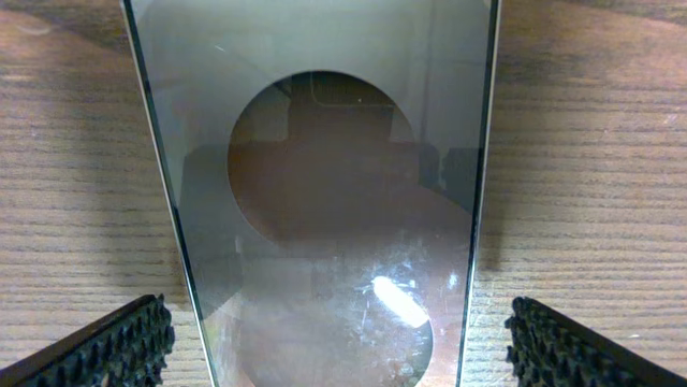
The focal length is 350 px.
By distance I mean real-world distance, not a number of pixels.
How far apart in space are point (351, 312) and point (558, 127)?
0.079 metres

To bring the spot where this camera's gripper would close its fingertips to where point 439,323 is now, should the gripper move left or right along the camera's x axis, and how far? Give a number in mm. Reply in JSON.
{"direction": "right", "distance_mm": 31}

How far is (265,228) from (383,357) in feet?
0.196

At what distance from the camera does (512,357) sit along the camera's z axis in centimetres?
9.6

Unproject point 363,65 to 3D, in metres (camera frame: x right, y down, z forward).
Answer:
(0.004, -0.031, 0.084)

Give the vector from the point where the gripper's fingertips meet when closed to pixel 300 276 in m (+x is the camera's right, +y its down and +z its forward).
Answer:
(-0.013, -0.009, 0.008)

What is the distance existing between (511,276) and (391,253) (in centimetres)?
3.9

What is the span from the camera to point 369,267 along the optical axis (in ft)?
0.339

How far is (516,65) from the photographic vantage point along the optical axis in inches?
3.37

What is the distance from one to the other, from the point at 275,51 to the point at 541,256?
0.096 metres

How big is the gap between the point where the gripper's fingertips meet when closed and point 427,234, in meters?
0.033

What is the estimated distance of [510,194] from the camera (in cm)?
9.8

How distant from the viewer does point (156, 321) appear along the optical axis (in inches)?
3.42

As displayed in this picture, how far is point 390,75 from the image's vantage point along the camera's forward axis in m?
0.085

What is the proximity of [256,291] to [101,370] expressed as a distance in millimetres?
42

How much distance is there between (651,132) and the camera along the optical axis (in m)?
0.094

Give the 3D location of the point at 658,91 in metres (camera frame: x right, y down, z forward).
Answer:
(0.081, -0.027, 0.090)

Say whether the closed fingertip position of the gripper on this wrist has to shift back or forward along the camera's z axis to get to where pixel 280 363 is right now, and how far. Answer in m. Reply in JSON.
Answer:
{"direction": "forward", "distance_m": 0.019}

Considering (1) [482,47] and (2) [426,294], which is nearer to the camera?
(1) [482,47]

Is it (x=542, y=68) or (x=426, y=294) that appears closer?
(x=542, y=68)

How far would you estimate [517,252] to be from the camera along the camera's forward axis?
0.343 ft

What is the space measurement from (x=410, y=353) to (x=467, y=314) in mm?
23

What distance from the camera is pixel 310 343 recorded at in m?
0.112

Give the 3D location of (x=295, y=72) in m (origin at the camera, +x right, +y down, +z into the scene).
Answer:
(-0.012, -0.029, 0.083)
